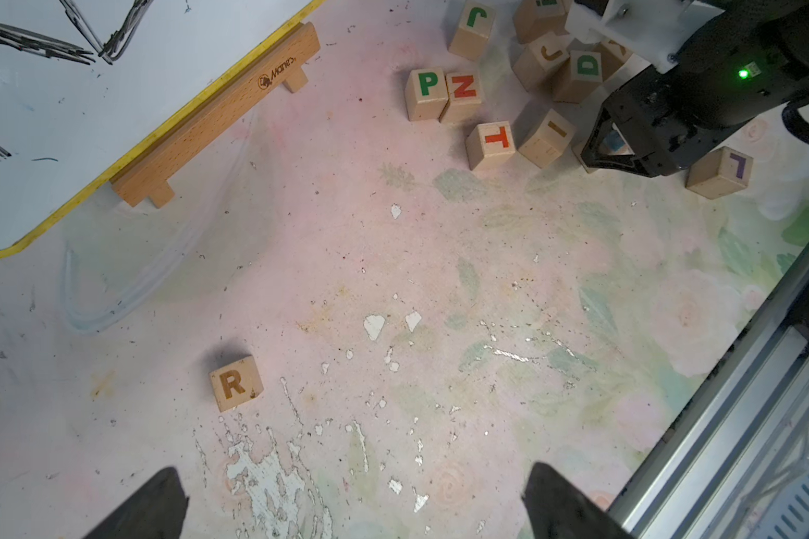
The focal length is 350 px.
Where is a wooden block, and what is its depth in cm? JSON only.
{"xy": [237, 386], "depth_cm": 26.7}
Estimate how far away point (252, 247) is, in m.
0.308
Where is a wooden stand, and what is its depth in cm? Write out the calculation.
Pixel: (141, 180)
Edges: (125, 201), (318, 42)
Size in pixels = sqrt((318 - 125)^2 + (201 - 42)^2) = 250 px
Actual size ≈ 18.6 cm
Depth = focal length * actual size / size in pixels = 350 * 18.6 / 250 = 26.0 cm
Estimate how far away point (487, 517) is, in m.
0.295
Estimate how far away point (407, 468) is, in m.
0.296
